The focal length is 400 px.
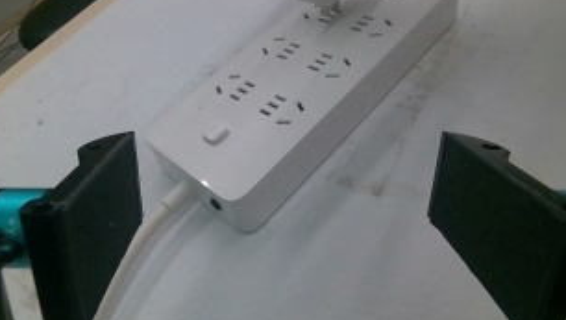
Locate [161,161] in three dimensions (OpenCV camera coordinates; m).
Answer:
(-0.071, 0.001, 0.230)

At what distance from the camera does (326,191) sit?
216mm

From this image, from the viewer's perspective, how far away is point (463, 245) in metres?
0.100

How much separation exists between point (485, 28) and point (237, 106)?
6.89 inches

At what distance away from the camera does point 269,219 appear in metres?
0.211

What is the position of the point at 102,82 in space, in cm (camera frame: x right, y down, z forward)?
(-15.6, -6.7, 33.3)

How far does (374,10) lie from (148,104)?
17.4cm

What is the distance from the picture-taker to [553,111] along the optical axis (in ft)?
0.723

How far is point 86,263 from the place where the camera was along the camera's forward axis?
75 millimetres

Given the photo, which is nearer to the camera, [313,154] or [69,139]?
[313,154]

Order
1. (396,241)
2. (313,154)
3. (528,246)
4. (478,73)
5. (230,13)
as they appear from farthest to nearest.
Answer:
(230,13), (478,73), (313,154), (396,241), (528,246)

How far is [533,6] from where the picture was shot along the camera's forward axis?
27.8 centimetres

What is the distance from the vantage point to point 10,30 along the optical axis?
2.058 metres

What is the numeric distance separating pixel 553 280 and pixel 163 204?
178mm

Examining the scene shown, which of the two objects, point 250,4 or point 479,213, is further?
point 250,4

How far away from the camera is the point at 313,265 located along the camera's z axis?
7.52 inches

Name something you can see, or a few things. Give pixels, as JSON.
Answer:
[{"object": "white cord", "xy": [121, 282]}]

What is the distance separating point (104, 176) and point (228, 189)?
0.108 meters
